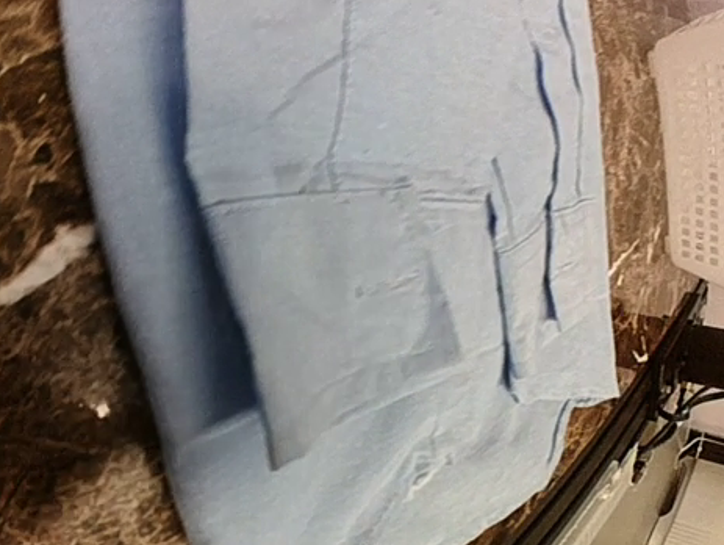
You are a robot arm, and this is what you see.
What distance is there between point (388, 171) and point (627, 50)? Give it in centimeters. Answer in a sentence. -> The 3D distance between point (388, 171) and point (627, 50) comes to 28.4 cm.
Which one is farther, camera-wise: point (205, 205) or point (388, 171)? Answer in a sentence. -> Between point (205, 205) and point (388, 171), the object deeper in the scene is point (388, 171).
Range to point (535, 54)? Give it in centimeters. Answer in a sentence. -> Point (535, 54) sits 20.5 cm from the camera.
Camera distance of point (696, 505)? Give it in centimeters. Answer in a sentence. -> Point (696, 505) appears at a camera distance of 64.9 cm.
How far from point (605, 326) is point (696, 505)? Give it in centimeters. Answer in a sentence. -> A straight line from point (696, 505) to point (605, 326) would be 61.2 cm long.
